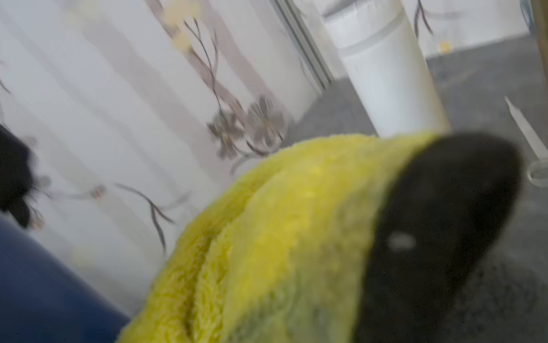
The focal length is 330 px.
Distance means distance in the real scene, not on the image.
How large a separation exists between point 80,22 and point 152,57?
0.414 feet

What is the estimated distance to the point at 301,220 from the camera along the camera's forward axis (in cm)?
6.4

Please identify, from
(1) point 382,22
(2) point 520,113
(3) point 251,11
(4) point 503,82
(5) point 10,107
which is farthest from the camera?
(3) point 251,11

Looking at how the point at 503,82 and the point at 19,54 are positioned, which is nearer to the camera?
the point at 503,82

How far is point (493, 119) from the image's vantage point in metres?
0.416

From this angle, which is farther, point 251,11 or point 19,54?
point 251,11

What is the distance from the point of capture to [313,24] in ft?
2.641

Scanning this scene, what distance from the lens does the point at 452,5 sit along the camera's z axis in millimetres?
580

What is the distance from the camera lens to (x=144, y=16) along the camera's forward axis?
0.639 metres

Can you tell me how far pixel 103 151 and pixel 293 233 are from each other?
0.636 m

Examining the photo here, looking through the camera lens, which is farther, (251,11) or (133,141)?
(251,11)

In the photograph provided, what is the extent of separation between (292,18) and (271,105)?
8.07 inches

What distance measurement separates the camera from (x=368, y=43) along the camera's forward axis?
274mm

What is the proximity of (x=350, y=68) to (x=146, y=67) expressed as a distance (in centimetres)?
47.9

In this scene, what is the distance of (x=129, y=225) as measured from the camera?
64.4cm

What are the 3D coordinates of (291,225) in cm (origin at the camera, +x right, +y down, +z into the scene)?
(0.4, 1.0, 6.5)

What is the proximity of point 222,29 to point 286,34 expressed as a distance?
161mm

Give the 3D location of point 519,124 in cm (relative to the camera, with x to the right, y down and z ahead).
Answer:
(28.6, -5.1, 38.6)

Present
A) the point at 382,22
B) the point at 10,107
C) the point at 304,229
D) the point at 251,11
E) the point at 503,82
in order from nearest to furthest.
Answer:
the point at 304,229
the point at 382,22
the point at 503,82
the point at 10,107
the point at 251,11

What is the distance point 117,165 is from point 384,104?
20.13 inches

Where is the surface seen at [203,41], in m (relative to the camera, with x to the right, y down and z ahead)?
(-0.147, -0.253, 0.699)

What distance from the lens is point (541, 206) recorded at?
30.1 centimetres

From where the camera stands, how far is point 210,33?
70.6cm
